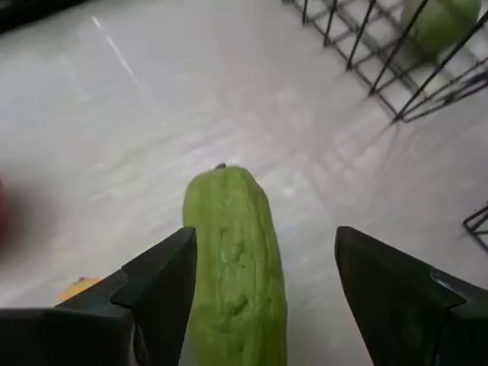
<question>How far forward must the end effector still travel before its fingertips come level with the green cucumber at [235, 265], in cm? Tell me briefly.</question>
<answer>About 2.5 cm.</answer>
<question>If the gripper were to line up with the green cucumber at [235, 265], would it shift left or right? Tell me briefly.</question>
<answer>The green cucumber at [235, 265]? left.</answer>
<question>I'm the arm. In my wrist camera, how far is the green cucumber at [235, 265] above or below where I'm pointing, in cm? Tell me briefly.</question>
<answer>2.5 cm down in the tool frame.</answer>
